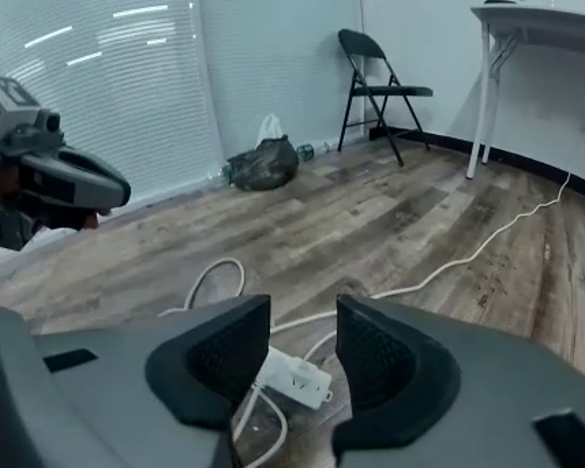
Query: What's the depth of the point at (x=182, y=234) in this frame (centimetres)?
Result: approximately 68.7 centimetres
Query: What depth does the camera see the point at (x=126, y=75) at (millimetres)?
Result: approximately 587 millimetres
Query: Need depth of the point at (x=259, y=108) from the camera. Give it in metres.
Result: approximately 0.981 metres
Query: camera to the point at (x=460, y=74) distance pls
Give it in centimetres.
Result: approximately 82.3 centimetres
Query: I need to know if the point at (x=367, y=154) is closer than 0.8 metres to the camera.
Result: no
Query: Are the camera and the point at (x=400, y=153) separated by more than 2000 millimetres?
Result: no
